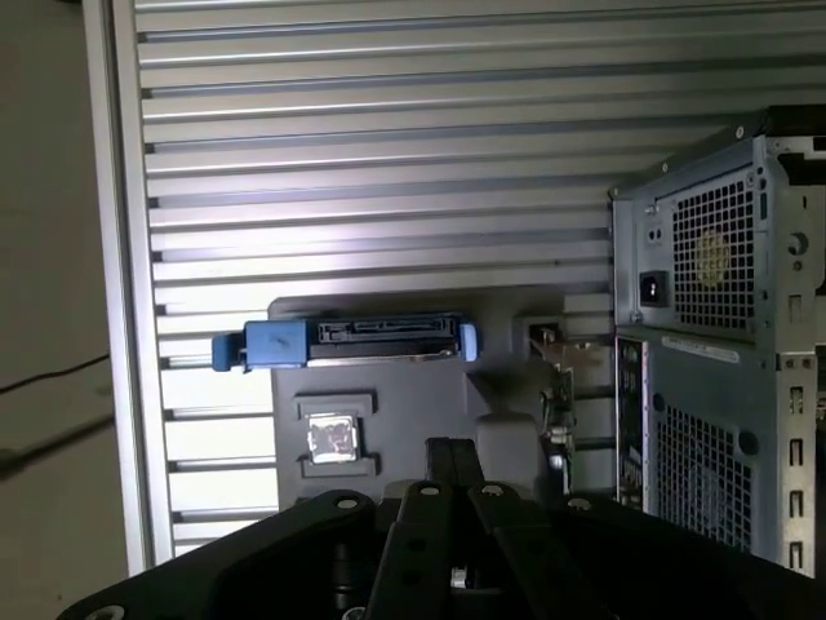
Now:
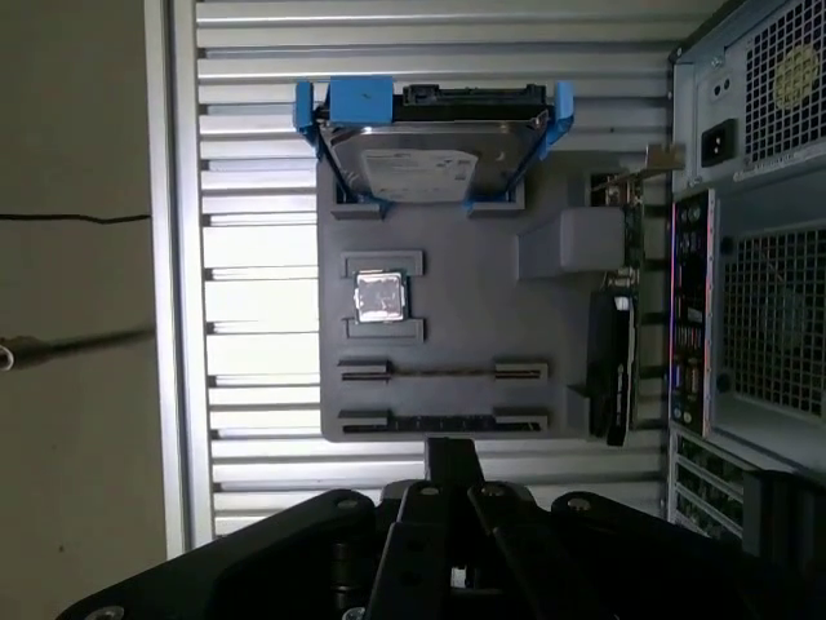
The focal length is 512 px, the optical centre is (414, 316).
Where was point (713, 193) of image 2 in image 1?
[646, 345]
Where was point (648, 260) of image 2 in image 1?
[596, 387]
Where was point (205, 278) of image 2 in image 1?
[165, 418]
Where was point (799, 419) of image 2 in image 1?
hidden
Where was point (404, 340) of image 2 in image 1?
[357, 477]
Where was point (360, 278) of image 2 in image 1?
[312, 422]
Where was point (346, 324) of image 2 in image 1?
[301, 465]
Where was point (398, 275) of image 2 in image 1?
[349, 418]
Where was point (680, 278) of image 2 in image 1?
[624, 412]
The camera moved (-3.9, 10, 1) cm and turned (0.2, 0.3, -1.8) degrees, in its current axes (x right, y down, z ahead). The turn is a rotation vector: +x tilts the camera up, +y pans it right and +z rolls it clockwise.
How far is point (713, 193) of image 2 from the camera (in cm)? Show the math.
Match in image 1: (646, 345)
Lens distortion: small
Without the rotation = (646, 345) rotated by (-0.2, -0.3, 1.8) degrees = (642, 354)
Shift in y = 354 - 193 = 161 px
Pixels from centre = 354 - 316 = 38 px
Depth = (focal length * move down - pixels from centre * move ahead) / shift = (512 * 10 - 38 * 1) / 161 = (5120 - 38) / 161 = 5082 / 161 = 31.6 cm
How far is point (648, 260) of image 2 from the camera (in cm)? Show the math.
Match in image 1: (596, 387)
Lens distortion: small
Without the rotation = (596, 387) rotated by (-0.2, -0.3, 1.8) degrees = (591, 394)
Shift in y = 394 - 260 = 134 px
Pixels from centre = 394 - 316 = 78 px
Depth = (focal length * move down - pixels from centre * move ahead) / shift = (512 * 10 - 78 * 1) / 134 = (5120 - 78) / 134 = 5042 / 134 = 37.6 cm
